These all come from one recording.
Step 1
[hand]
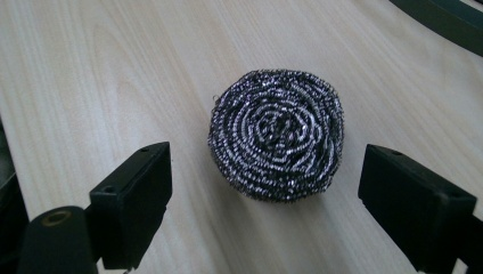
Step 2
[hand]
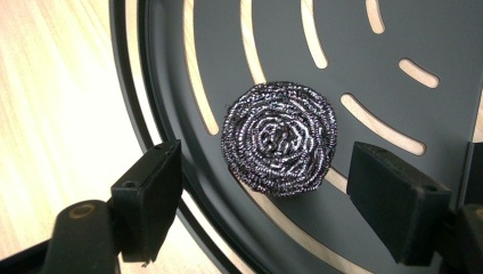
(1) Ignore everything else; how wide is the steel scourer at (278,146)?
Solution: 0.054 meters
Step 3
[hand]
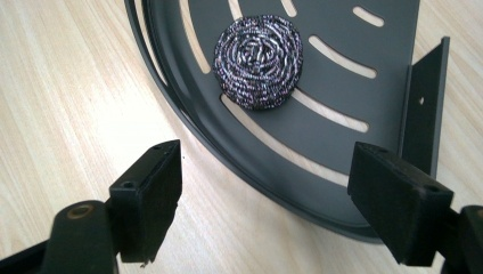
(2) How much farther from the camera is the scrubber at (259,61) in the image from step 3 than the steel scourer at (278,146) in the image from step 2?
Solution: 0.032 meters
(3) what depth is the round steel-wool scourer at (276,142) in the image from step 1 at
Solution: 0.097 meters
